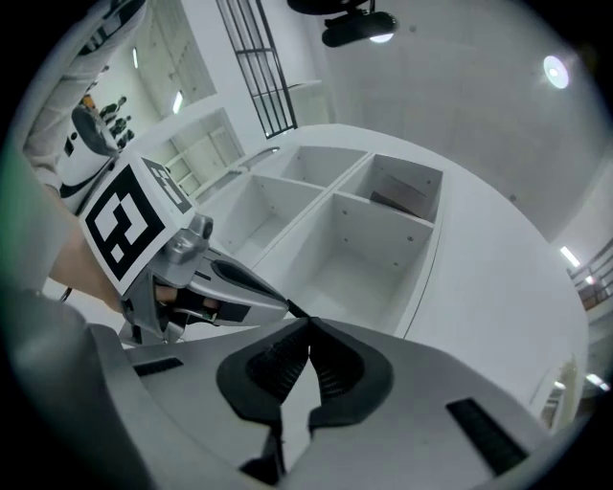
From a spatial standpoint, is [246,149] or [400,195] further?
[246,149]

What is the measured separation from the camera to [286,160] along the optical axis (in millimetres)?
697

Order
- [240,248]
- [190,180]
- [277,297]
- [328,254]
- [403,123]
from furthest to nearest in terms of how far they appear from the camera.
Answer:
[190,180], [403,123], [240,248], [328,254], [277,297]

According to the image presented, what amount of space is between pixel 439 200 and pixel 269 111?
3.03 m

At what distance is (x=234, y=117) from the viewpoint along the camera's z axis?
5.032 ft

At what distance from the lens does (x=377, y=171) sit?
52.6 centimetres

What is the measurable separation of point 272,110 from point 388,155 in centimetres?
279.0

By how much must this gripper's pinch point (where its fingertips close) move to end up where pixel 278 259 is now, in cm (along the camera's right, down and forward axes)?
(-6.5, -1.5, 23.1)

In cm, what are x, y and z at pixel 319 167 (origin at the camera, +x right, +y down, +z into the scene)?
(5.9, -41.6, 72.9)

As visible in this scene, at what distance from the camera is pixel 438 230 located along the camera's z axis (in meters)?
0.25

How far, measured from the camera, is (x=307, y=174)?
2.698 ft

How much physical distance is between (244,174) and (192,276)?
2.134 feet

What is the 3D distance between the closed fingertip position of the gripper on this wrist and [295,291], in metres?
0.38

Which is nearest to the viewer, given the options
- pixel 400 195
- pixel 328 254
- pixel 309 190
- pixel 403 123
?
pixel 400 195

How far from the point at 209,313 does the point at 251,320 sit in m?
0.04

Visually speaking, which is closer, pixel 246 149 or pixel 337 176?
pixel 337 176

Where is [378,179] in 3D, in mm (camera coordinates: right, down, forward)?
(297, -272, 547)

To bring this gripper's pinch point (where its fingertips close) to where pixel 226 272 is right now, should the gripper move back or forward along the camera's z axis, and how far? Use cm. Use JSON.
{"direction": "forward", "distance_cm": 4.0}

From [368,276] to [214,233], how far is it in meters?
0.65

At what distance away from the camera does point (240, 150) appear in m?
1.93

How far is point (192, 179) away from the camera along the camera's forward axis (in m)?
4.00

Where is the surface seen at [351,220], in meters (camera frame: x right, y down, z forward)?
(0.127, -0.069, 0.421)

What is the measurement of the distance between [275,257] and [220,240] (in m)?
0.44

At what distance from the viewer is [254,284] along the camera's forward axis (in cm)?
15.8

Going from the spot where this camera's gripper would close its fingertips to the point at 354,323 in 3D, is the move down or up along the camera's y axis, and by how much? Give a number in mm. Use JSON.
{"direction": "down", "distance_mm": 196}

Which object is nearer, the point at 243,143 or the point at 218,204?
the point at 218,204

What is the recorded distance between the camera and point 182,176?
375.5 cm
